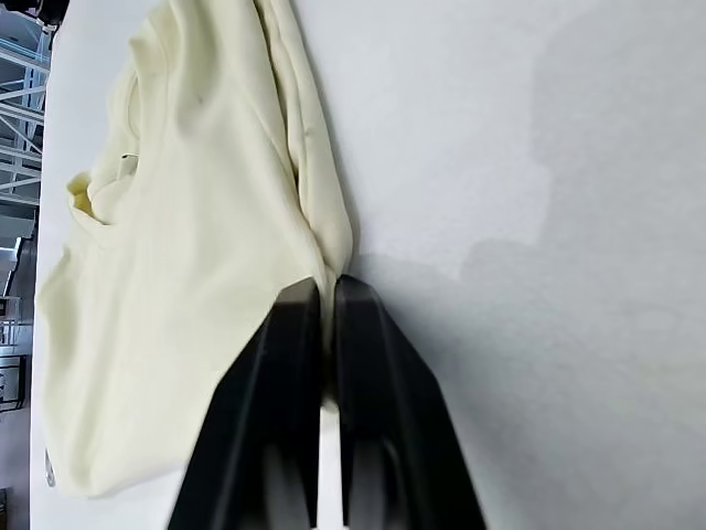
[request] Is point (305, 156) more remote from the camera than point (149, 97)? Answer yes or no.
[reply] no
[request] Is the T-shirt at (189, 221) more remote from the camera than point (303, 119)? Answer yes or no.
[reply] yes
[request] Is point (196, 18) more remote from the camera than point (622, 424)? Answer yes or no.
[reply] yes
